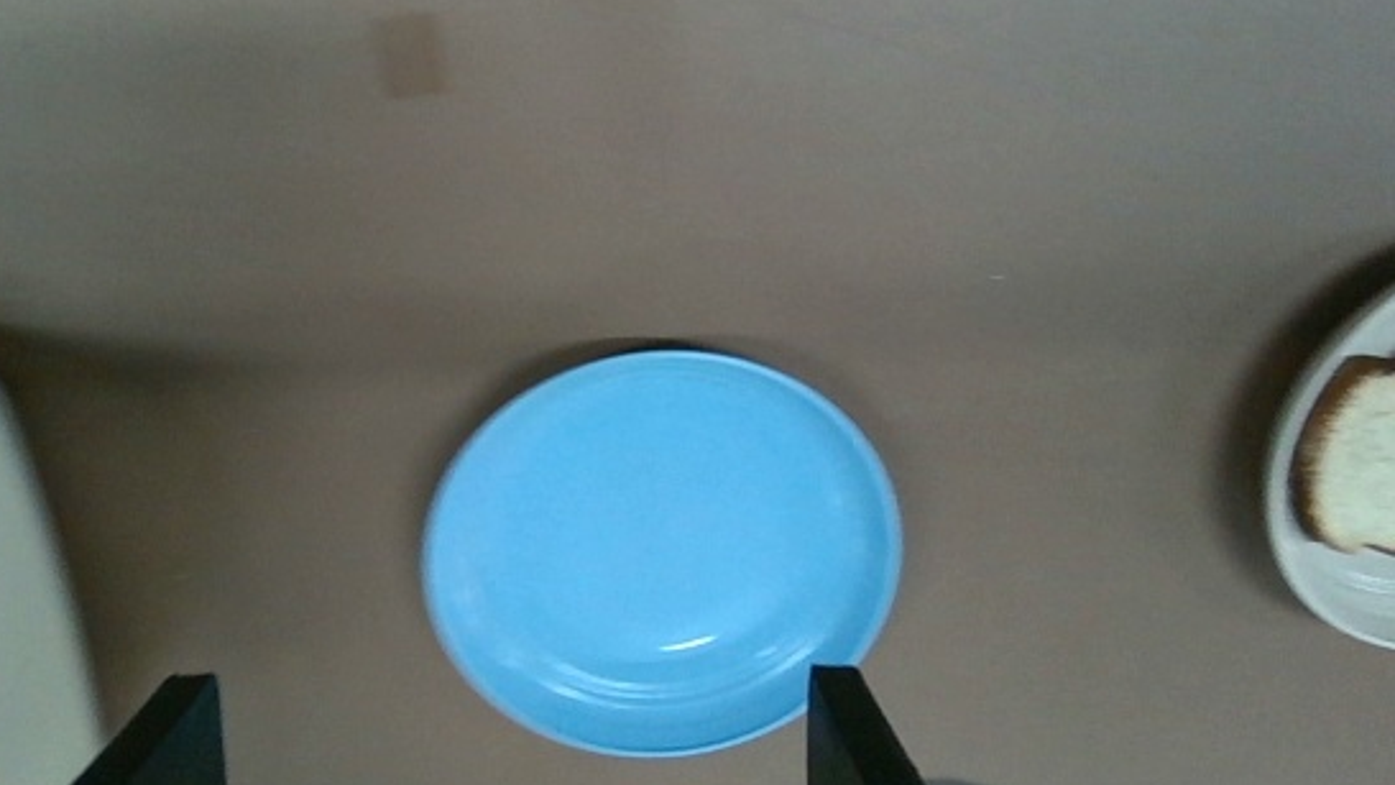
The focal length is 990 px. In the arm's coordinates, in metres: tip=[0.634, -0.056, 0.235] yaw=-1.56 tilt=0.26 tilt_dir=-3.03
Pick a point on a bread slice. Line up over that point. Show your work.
Bread slice: at (1340, 484)
Where the gripper would land: (541, 262)
Gap right in the picture ≈ 0.339 m
Gap up in the picture ≈ -0.103 m
Picture right, in the arm's axes = (cos(yaw), sin(yaw)) = (cos(-1.56), sin(-1.56)) = (0.011, -1.000)
Picture up, in the arm's axes = (-sin(yaw), cos(yaw)) = (1.000, 0.011)
Move = gap right · picture right + gap up · picture up = 0.339 · (0.011, -1.000) + (-0.103) · (1.000, 0.011) = (-0.099, -0.340) m
Goal = tip + move = (0.634, -0.056) + (-0.099, -0.340) = (0.535, -0.396) m
Distance to move = √((-0.099)² + (-0.340)²) = 0.354 m
Lined up before moving (within 0.02 m)? 0.354 ≥ 0.02, so no
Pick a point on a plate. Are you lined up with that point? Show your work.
Plate: at (665, 535)
Where the gripper would land: (541, 262)
Gap right in the picture ≈ 0.050 m
Gap up in the picture ≈ -0.123 m
Picture right, in the arm's axes = (cos(yaw), sin(yaw)) = (cos(-1.56), sin(-1.56)) = (0.011, -1.000)
Picture up, in the arm's axes = (-sin(yaw), cos(yaw)) = (1.000, 0.011)
Move = gap right · picture right + gap up · picture up = 0.050 · (0.011, -1.000) + (-0.123) · (1.000, 0.011) = (-0.122, -0.051) m
Goal = tip + move = (0.634, -0.056) + (-0.122, -0.051) = (0.512, -0.107) m
Distance to move = √((-0.122)² + (-0.051)²) = 0.132 m
Lined up (within 0.02 m)? 0.132 ≥ 0.02, so no
